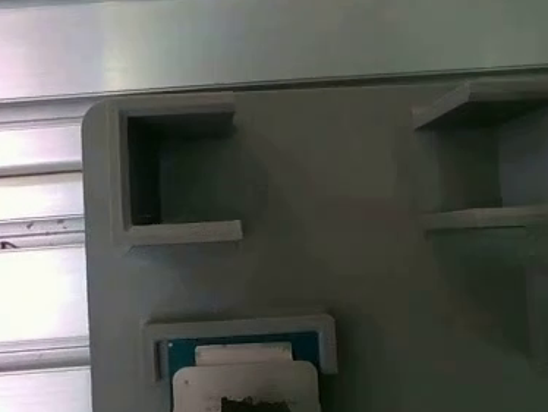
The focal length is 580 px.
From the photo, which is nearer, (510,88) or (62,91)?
(510,88)

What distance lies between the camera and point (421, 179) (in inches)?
7.60

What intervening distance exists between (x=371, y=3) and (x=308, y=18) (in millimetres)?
22

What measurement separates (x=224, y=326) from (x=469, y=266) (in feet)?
0.270

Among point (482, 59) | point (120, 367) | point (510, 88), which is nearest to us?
point (510, 88)

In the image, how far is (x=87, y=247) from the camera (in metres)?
0.180

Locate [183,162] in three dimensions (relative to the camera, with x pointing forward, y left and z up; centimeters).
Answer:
(18.5, 2.9, 1.4)

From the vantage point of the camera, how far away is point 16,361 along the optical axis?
0.183 metres

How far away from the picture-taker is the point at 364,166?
0.627 feet

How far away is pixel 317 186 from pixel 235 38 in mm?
57

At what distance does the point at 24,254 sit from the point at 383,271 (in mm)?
117

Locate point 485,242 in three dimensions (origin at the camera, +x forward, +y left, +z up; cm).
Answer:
(19.5, -6.8, -1.2)

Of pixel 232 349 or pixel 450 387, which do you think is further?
pixel 450 387

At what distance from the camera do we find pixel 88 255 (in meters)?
0.180

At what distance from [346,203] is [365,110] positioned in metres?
0.031

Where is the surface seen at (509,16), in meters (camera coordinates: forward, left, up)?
(0.206, -0.081, 0.065)

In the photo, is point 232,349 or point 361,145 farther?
point 361,145

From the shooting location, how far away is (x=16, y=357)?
183 mm

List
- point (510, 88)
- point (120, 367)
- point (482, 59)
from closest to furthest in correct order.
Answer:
point (510, 88) < point (120, 367) < point (482, 59)

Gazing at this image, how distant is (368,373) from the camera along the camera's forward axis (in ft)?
0.620

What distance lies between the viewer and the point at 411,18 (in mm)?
202

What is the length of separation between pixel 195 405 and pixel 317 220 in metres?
0.068

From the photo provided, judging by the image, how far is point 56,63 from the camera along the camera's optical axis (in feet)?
0.614
